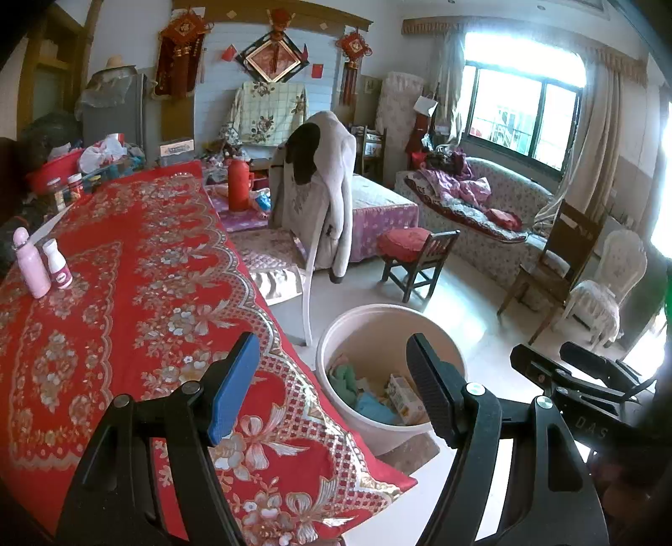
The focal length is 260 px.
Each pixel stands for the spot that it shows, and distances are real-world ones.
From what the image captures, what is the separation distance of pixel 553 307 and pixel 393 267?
1.242m

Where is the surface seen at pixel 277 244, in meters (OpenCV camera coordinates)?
(-0.233, -0.127, 1.082)

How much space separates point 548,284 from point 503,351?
1.723 ft

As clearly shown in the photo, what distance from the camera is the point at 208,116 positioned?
213.7 cm

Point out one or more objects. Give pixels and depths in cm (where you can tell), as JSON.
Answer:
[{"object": "pink bottle", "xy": [32, 269]}, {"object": "small white bottle", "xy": [59, 264]}, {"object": "red cloth", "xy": [126, 294], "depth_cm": 36.1}, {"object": "red basin", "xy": [51, 172]}]

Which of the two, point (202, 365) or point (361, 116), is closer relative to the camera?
point (202, 365)

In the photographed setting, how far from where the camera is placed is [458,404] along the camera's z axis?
0.073 meters

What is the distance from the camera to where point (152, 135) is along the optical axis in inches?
74.31

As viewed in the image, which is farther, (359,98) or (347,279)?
(359,98)

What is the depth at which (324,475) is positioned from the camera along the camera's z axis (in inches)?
7.96

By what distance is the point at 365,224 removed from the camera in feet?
5.620

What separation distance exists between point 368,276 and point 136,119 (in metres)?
2.151

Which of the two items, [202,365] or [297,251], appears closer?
[202,365]

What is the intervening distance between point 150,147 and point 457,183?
3177 millimetres

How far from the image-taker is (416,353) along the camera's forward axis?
10.7 centimetres

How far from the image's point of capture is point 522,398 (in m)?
1.011

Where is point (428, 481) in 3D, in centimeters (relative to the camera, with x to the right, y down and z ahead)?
(37.6, 81.0, 71.9)

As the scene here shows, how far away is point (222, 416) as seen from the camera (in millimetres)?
71
